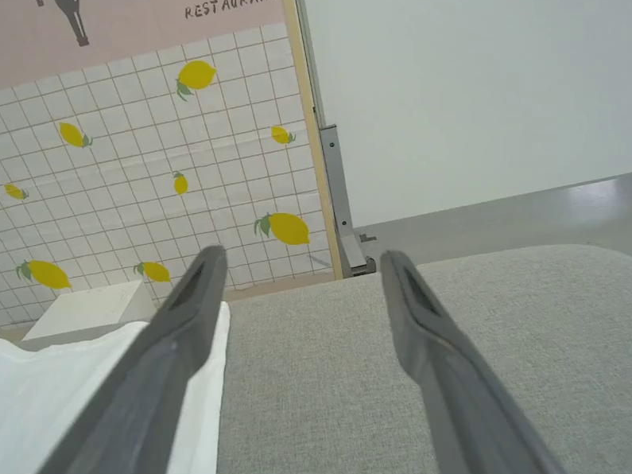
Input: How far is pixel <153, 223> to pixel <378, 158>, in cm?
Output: 57.4 cm
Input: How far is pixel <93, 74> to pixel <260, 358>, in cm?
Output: 68.6 cm
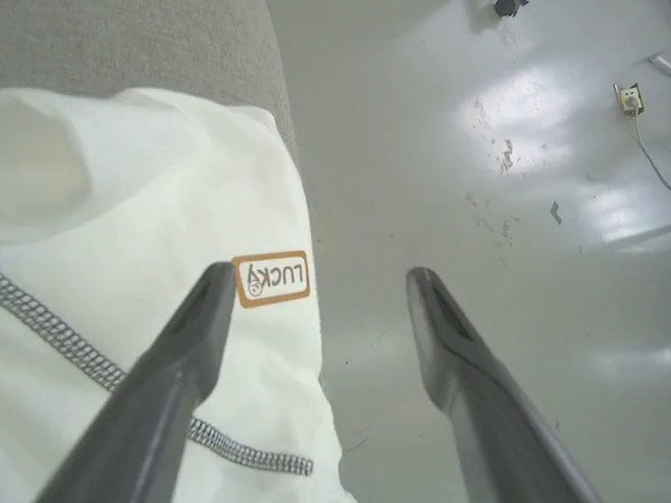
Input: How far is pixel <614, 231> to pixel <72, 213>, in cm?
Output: 151.5 cm
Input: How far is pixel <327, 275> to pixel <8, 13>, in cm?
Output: 57.1 cm
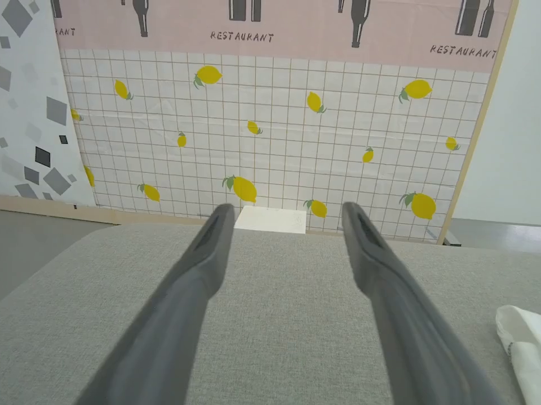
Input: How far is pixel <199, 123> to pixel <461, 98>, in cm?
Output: 77.3 cm
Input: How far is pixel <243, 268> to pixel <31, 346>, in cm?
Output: 21.2 cm
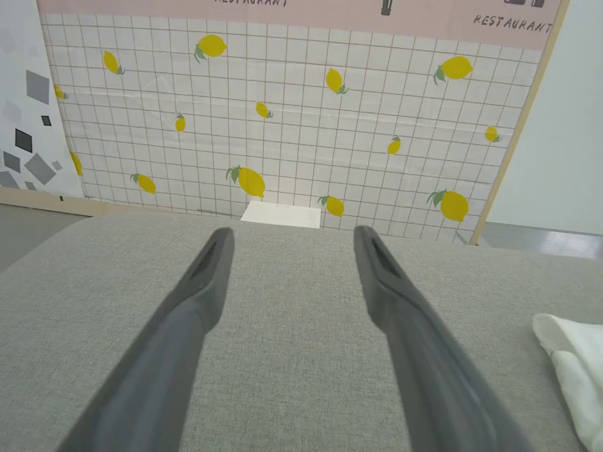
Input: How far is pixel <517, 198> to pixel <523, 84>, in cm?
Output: 46.4 cm
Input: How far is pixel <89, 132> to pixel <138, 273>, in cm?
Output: 82.7 cm
